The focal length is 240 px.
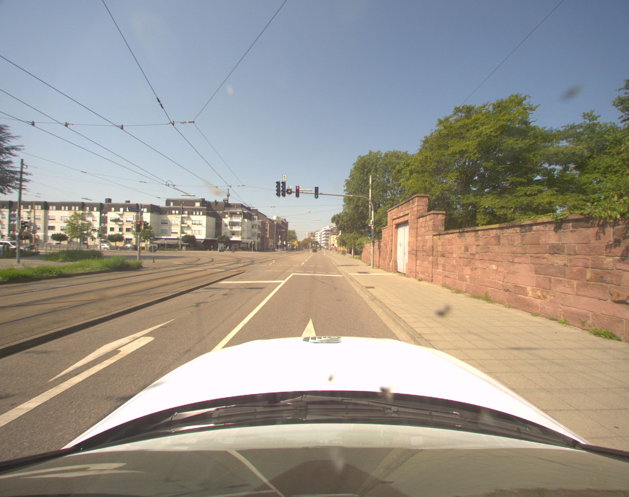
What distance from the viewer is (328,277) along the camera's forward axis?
40.7 feet

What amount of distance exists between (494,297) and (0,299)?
13002 millimetres

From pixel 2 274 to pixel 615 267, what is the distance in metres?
16.9

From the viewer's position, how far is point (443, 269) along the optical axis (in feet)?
27.9

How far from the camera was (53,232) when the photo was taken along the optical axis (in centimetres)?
6480

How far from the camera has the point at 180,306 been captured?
6.17 m

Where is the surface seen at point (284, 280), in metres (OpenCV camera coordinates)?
(-1.56, 1.48, 10.73)

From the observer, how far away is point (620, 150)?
3063 mm

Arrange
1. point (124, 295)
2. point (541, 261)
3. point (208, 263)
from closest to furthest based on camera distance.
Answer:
point (541, 261) < point (124, 295) < point (208, 263)

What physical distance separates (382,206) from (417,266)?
17514 millimetres

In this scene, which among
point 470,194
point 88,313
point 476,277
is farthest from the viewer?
point 470,194

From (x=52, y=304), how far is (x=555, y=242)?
37.7 feet

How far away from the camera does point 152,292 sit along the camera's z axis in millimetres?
7795

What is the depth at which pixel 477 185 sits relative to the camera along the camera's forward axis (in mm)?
14586

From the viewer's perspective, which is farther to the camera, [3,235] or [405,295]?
[3,235]

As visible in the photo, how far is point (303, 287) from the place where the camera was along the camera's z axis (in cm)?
904

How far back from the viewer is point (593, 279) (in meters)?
3.85

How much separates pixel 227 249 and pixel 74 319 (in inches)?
2700

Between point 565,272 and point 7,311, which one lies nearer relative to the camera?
point 565,272

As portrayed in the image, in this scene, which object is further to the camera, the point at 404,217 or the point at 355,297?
the point at 404,217

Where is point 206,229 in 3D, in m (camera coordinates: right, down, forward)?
(-32.77, -4.95, 68.46)

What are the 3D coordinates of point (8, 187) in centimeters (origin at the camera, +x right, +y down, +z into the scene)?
(-3183, -606, 2412)

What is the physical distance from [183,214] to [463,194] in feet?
236
